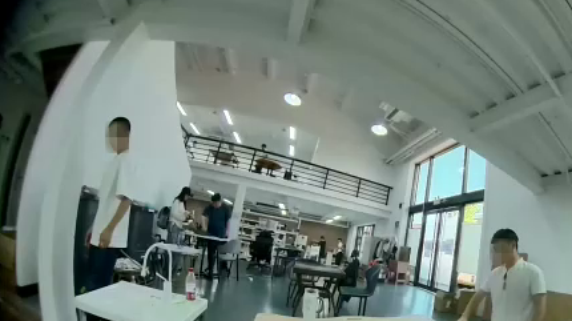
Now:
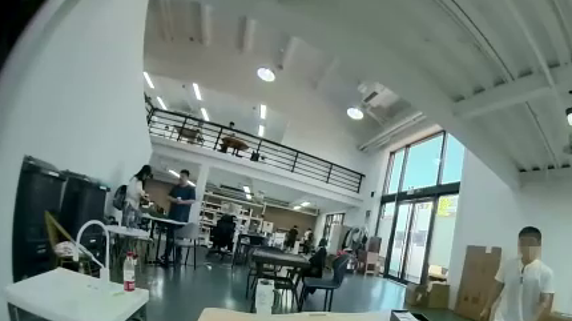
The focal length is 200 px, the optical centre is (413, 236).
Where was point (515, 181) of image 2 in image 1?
[537, 187]
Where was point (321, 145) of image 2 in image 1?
[349, 161]
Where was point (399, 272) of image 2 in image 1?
[429, 280]
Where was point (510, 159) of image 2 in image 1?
[530, 165]
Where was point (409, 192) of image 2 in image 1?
[435, 202]
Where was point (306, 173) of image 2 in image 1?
[336, 189]
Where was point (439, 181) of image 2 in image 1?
[464, 190]
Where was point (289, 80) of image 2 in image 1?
[315, 101]
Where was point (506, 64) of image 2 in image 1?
[513, 79]
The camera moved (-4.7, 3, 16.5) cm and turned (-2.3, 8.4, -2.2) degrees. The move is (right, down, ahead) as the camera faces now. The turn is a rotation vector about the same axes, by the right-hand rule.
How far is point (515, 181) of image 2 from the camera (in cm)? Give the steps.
Same point in image 1: (537, 187)
Lens distortion: too large to triangulate
Depth by eye ≈ 296.4 cm
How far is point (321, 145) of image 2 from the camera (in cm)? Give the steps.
Same point in image 1: (349, 161)
Lens distortion: too large to triangulate
Depth by eye ≈ 602.1 cm
